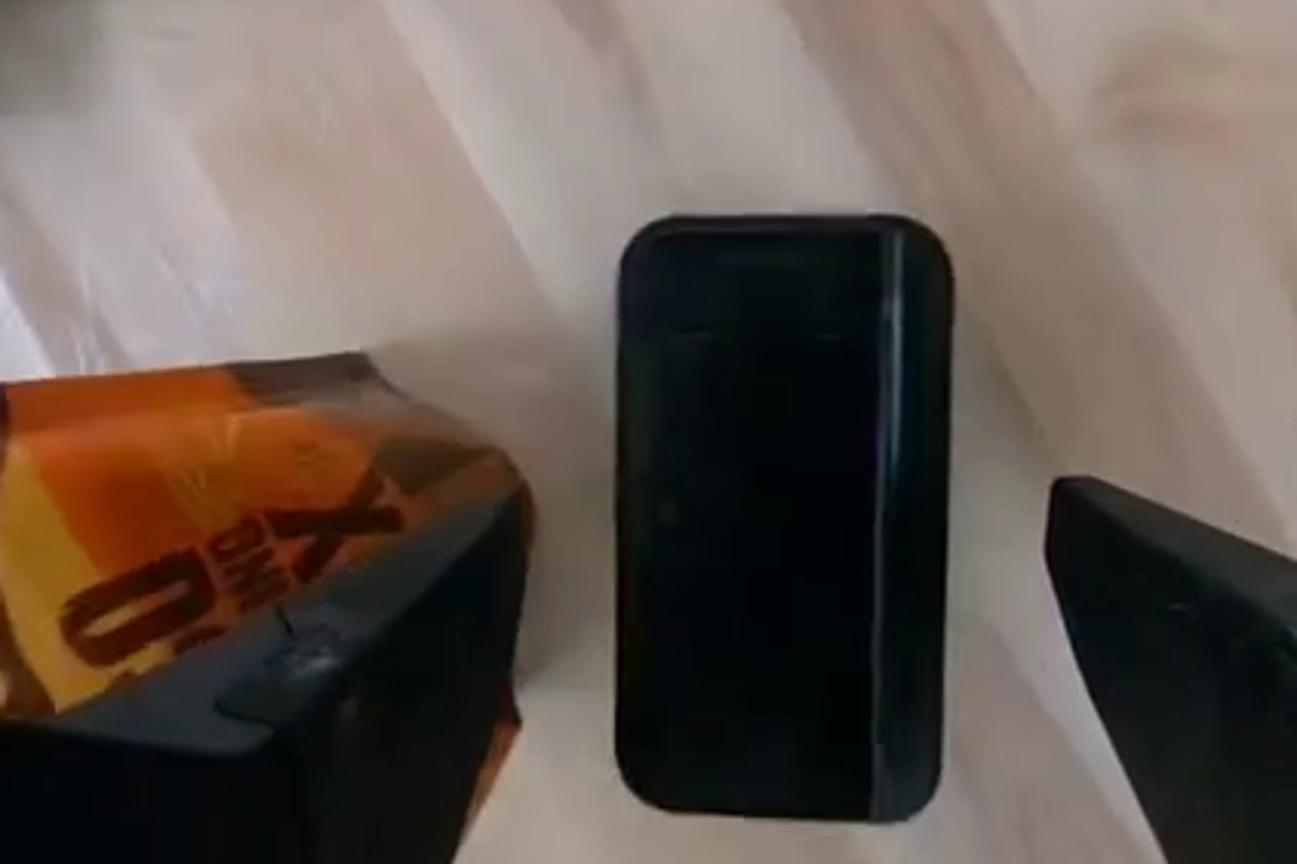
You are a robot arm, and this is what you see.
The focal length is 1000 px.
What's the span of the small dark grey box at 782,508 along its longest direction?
56 millimeters
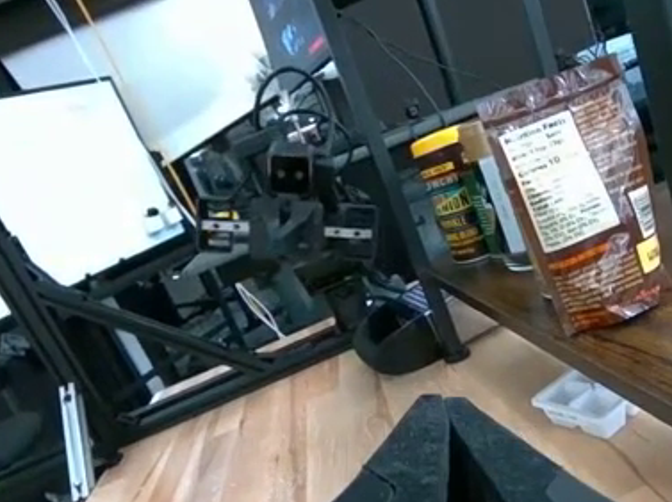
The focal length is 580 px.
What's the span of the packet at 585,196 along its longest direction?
124 millimeters
